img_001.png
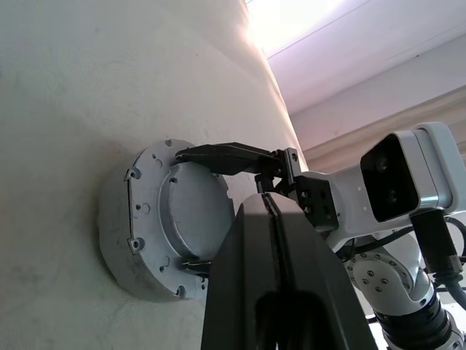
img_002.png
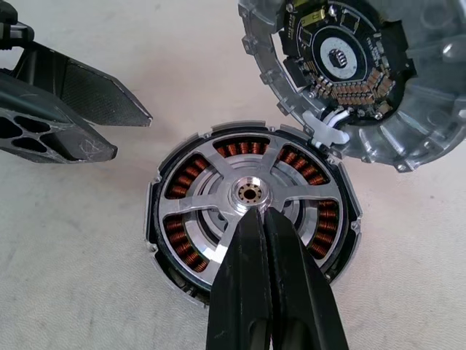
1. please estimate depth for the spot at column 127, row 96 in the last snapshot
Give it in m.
0.154 m
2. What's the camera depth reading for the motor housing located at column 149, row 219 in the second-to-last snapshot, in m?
0.141 m
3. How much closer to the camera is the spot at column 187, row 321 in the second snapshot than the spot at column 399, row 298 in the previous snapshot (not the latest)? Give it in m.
0.128 m
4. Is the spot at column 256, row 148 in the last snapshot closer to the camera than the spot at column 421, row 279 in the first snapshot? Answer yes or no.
Yes
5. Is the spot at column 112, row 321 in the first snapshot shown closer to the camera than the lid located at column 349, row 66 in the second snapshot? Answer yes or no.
No
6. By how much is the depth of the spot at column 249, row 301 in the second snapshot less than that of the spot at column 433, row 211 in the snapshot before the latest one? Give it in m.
0.083 m
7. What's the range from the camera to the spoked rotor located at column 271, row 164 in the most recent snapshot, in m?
0.119 m
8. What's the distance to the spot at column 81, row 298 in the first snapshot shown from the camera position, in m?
0.130 m
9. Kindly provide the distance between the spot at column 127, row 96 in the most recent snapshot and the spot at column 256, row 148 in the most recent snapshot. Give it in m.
0.076 m
